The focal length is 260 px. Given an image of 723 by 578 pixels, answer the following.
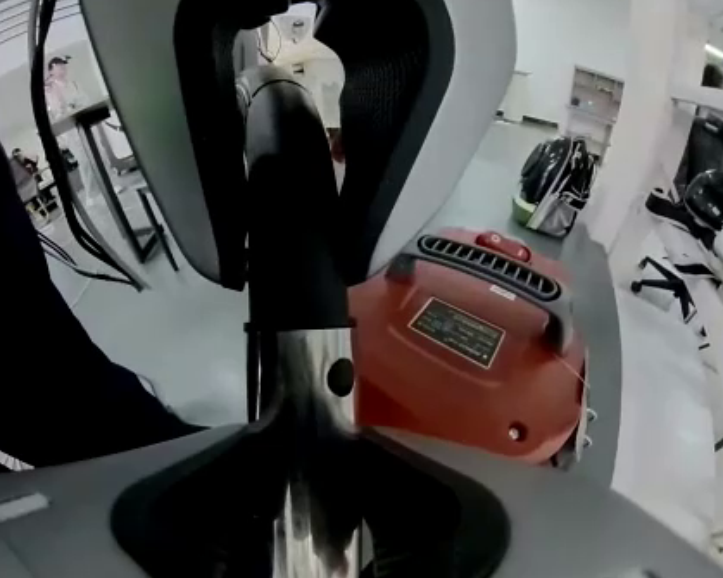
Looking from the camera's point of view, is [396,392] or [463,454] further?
[396,392]

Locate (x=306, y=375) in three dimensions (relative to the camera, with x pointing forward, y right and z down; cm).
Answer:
(7.8, -1.7, 2.8)

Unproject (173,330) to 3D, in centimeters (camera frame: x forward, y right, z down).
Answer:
(73.1, -63.3, 14.2)

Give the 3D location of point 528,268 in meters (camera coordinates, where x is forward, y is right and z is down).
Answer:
(0.166, 0.113, -0.014)

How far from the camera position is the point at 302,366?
0.258 ft

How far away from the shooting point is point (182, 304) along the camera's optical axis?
81.5 cm

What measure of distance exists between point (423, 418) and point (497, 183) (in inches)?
71.04

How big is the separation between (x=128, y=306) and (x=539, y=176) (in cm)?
179.3

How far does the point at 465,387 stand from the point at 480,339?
0.134ft

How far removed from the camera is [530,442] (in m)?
0.121

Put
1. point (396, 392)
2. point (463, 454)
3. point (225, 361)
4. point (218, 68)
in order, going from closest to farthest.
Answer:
point (218, 68) → point (463, 454) → point (396, 392) → point (225, 361)

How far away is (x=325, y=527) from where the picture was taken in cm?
6.7

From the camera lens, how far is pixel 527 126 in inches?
123.88

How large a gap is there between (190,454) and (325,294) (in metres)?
0.065

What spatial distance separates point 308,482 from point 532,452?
0.404 ft

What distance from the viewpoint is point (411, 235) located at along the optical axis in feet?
0.262

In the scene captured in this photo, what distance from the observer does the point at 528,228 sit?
3.627 ft

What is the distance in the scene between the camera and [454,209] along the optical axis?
1299mm

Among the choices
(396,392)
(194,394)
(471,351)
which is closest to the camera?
(396,392)

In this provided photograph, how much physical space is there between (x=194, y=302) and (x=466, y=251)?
938mm

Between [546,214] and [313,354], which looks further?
[546,214]

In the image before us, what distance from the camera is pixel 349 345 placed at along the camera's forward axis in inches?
3.39

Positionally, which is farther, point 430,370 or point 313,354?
point 430,370
